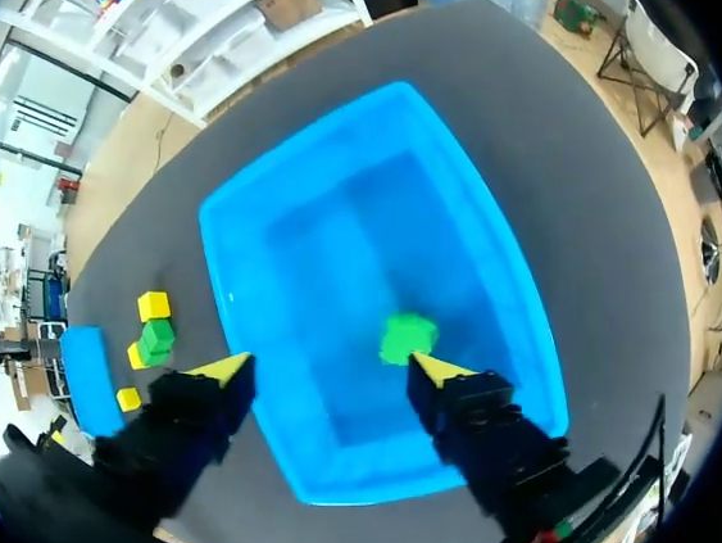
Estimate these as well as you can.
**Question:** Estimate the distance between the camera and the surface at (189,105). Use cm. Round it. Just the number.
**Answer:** 105

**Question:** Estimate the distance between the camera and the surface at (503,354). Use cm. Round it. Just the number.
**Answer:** 17

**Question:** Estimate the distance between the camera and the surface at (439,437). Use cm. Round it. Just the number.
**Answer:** 7

